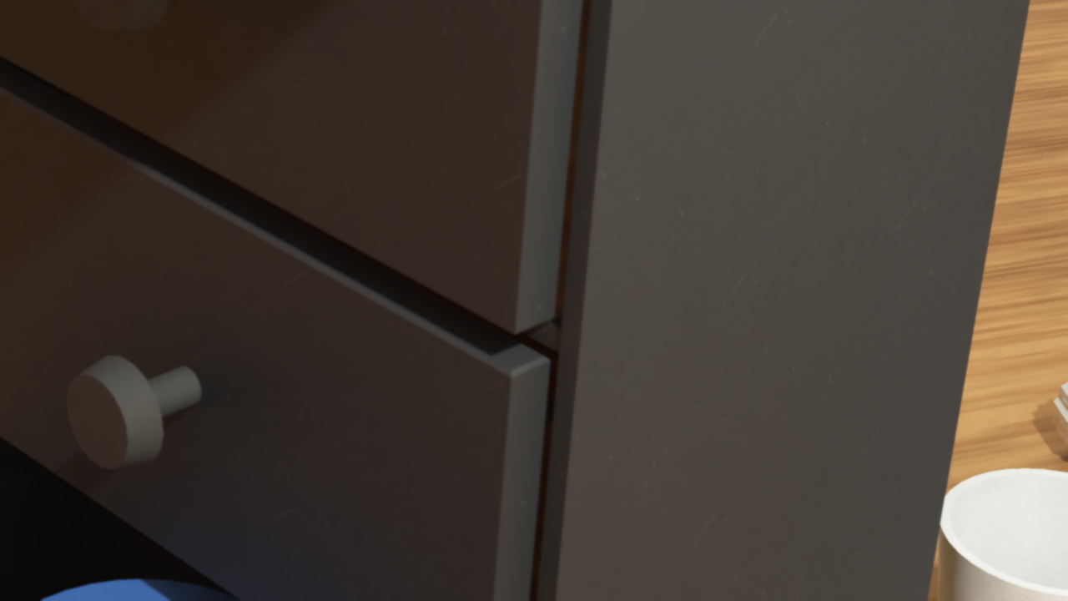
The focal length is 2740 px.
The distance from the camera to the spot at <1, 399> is 739 mm.
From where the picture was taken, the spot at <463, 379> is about 599 mm away.
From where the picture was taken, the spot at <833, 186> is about 635 mm away.
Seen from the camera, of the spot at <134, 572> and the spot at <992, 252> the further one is the spot at <992, 252>.
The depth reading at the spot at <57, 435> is 725 mm.
